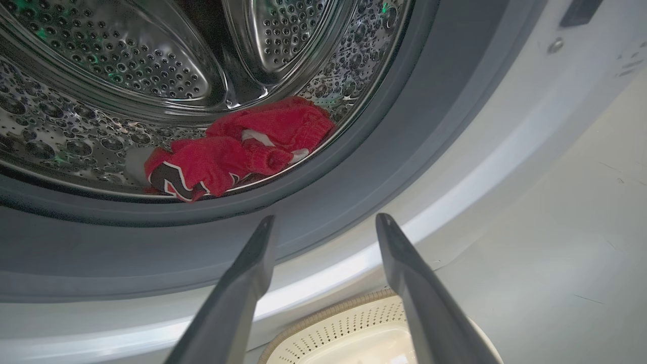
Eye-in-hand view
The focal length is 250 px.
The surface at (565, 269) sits 18 inches from the camera.
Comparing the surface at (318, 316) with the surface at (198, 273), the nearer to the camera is the surface at (198, 273).
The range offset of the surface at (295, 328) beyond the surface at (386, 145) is 5 inches.
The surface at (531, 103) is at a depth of 5 inches.
